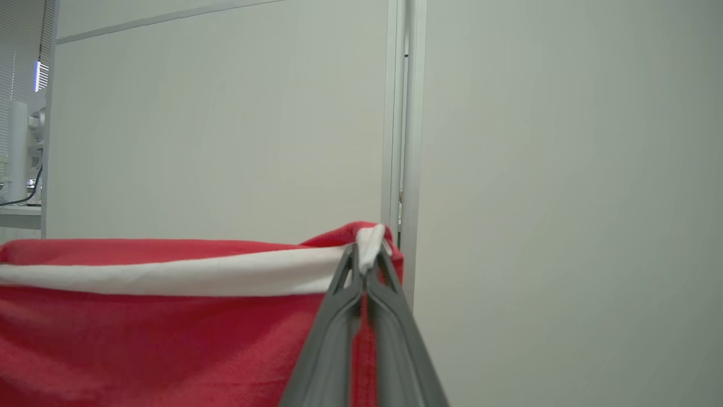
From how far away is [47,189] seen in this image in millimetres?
802

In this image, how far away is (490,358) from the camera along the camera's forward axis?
0.53 metres

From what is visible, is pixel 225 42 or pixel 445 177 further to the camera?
pixel 225 42

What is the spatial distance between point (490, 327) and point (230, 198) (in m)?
0.62

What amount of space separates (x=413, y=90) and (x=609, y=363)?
0.61m

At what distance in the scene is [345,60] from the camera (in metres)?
0.57

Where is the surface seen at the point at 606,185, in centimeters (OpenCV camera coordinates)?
(42.5, -7.1, 47.2)

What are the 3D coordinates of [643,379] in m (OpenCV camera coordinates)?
(0.488, 0.265, 0.457)

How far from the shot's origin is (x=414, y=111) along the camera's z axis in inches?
21.59

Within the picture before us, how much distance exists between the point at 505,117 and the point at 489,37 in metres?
0.16

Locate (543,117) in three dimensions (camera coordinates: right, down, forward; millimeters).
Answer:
(328, -196, 497)

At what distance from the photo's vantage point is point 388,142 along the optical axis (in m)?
0.56

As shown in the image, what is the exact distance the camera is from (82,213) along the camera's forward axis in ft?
2.52

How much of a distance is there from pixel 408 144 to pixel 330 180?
17.6 cm

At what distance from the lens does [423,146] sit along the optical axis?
55.3 centimetres

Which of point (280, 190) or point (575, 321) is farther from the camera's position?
point (280, 190)

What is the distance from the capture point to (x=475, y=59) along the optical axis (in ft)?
1.72

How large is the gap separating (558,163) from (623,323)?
299 millimetres

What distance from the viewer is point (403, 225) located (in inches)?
22.27

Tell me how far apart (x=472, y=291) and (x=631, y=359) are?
285mm

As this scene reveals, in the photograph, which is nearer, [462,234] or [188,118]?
[462,234]
